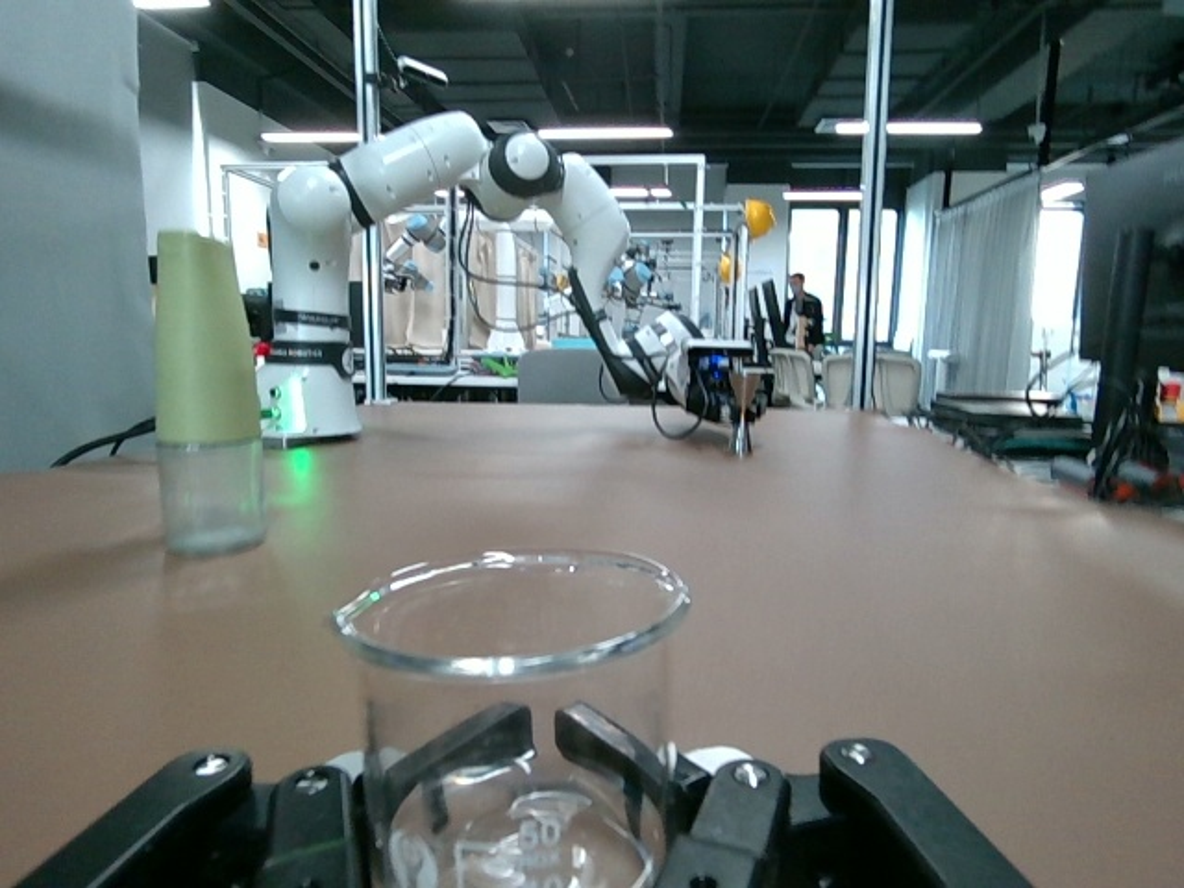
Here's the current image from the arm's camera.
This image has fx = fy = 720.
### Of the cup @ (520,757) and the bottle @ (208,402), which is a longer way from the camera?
The bottle

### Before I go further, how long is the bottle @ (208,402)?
Around 23.1 centimetres

